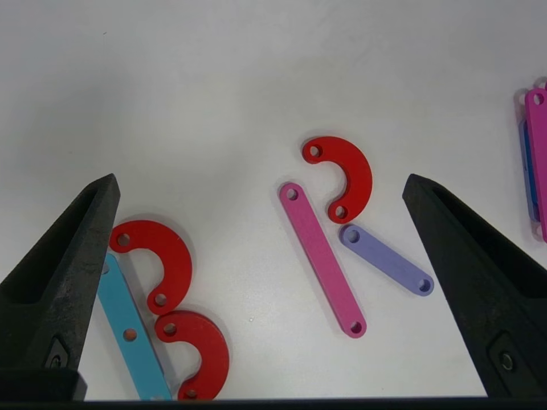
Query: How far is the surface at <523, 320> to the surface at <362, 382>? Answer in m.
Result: 0.249 meters.
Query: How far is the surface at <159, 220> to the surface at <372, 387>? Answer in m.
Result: 0.211 meters.
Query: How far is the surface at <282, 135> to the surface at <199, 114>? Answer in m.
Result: 0.065 meters.
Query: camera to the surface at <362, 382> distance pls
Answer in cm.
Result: 29.6 centimeters.
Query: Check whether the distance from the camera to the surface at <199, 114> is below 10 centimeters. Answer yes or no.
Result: No.
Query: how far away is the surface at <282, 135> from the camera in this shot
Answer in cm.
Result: 28.4 centimeters.
